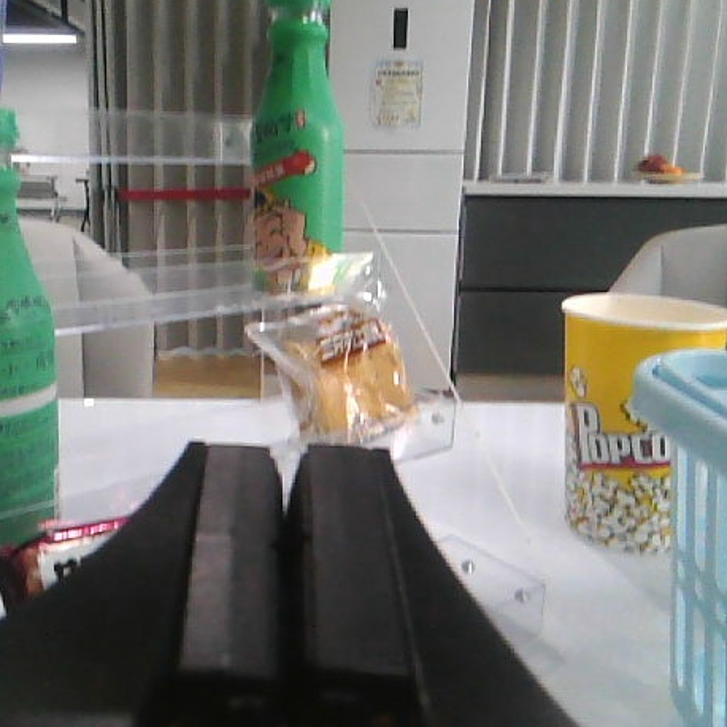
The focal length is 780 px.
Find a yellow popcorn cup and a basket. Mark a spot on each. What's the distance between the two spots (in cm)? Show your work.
Yellow popcorn cup: at (616, 457), depth ≈ 57.9 cm
Basket: at (723, 405), depth ≈ 32.8 cm
Gap in the image plane ≈ 9.0 cm
Depth gap = 57.9 - 32.8 = 25.1 cm
Straight-line distance = √(gap in the image plane² + depth gap²) = √(9.0² + 25.1²) = 26.7 cm
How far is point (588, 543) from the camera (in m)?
0.606
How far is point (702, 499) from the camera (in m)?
0.364
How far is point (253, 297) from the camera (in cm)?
51.6
